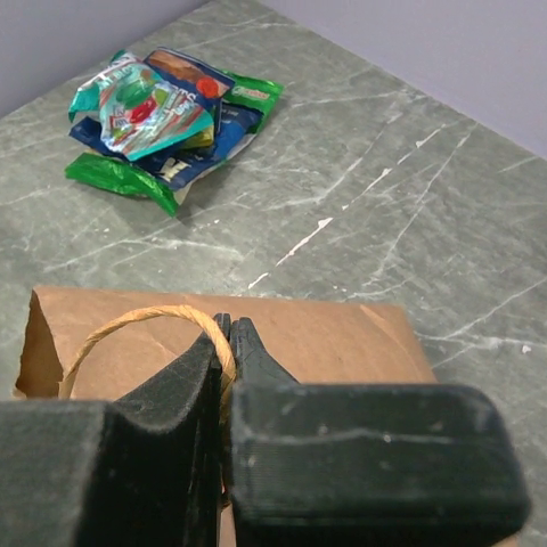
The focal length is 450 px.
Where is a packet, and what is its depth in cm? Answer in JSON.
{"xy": [146, 114], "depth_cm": 55.1}
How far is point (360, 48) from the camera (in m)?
0.719
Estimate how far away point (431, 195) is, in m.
0.574
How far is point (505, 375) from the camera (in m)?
0.455
